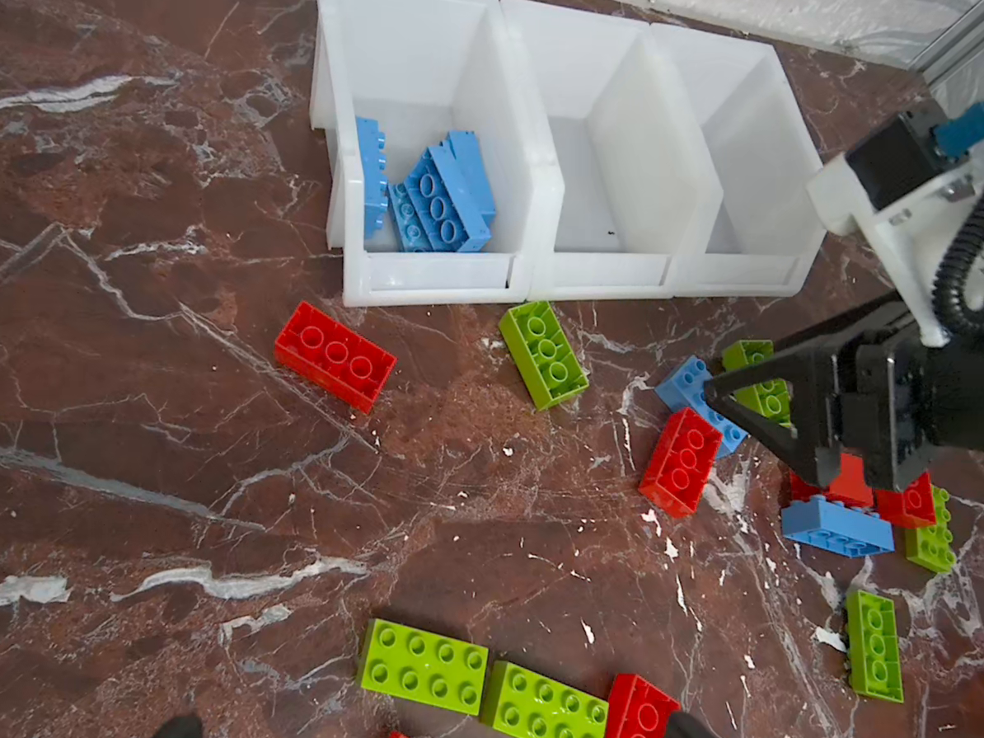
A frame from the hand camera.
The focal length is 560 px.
Would the blue lego at [821, 524] appear on the left or right if this photo were shown mirrored?
Left.
If a scanner moves across this frame right to left, which of the blue lego at [821, 524] or the red lego at [331, 356] gets scanned earlier?
The blue lego.
Hit the red lego at [331, 356] from its right side, as seen in the image: would it move toward the picture's middle?
No.
